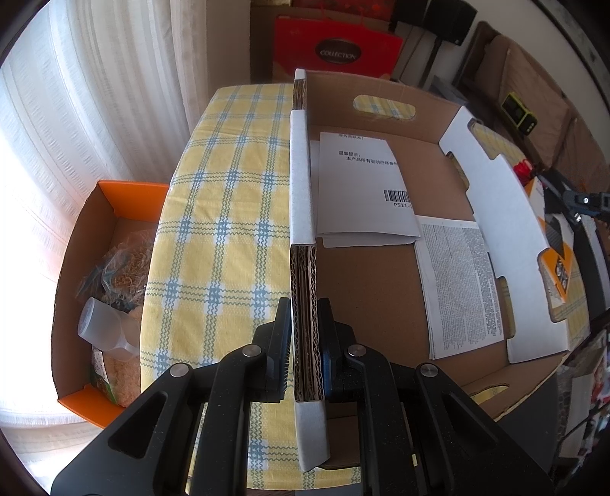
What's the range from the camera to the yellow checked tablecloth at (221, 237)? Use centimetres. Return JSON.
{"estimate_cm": 15.3}
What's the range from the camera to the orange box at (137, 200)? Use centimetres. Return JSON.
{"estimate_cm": 25.5}
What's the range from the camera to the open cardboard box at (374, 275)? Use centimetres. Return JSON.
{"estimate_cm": 14.4}
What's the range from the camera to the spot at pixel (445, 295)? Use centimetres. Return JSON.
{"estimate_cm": 13.8}
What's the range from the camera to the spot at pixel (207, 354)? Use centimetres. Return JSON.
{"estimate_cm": 11.8}
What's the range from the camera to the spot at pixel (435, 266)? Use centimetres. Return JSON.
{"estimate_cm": 14.7}
